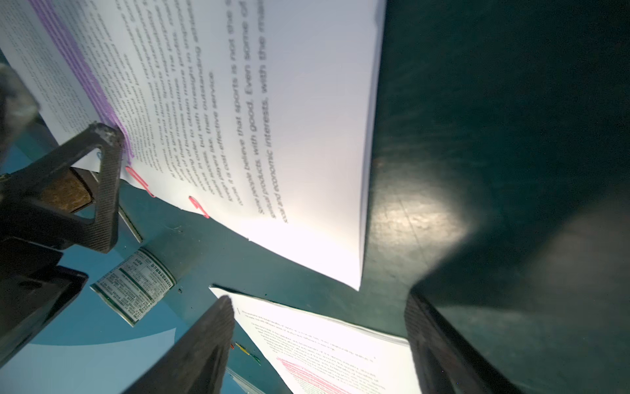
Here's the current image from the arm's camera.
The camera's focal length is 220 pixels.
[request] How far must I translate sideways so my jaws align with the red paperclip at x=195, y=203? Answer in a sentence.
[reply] Measured sideways from the fingers, the position of the red paperclip at x=195, y=203 is 8 centimeters to the left.
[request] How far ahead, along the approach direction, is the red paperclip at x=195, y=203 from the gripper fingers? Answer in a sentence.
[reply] Only counting the approach direction, the red paperclip at x=195, y=203 is forward of the fingertip plane by 6 centimeters.
